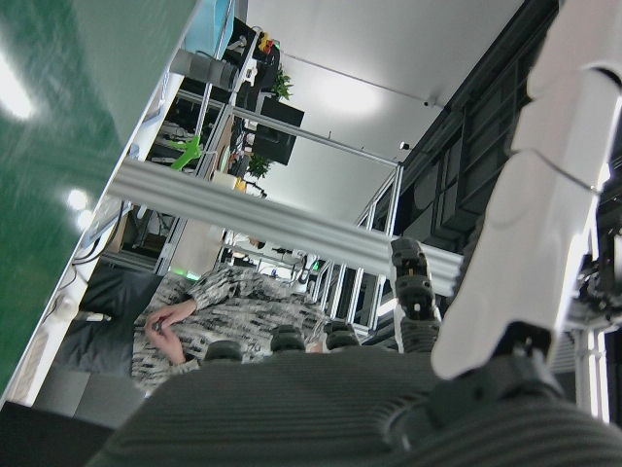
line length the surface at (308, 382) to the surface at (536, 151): 6.2 cm
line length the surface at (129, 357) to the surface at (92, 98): 113.4 cm
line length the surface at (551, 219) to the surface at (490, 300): 1.7 cm
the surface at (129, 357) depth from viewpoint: 129.9 cm
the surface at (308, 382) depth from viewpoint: 9.2 cm
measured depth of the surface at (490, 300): 7.6 cm
